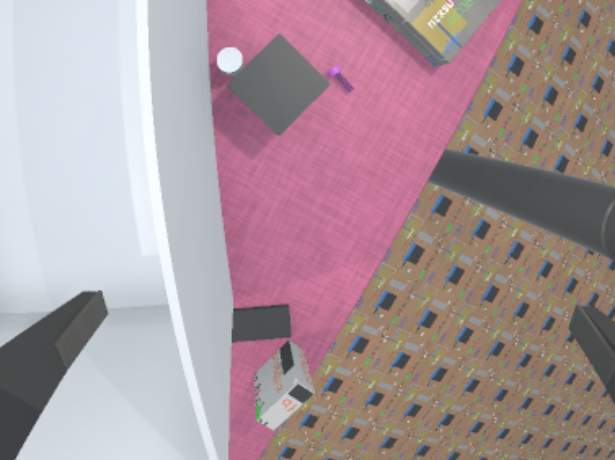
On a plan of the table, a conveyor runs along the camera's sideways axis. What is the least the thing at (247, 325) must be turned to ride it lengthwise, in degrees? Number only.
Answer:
3
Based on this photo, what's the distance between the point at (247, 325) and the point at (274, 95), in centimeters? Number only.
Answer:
21.6
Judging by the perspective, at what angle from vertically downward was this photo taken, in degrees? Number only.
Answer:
17
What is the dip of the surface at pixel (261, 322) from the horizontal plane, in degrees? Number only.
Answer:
0
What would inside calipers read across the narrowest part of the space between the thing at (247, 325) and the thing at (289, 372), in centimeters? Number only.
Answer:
0.6
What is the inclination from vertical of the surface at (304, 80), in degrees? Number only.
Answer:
90
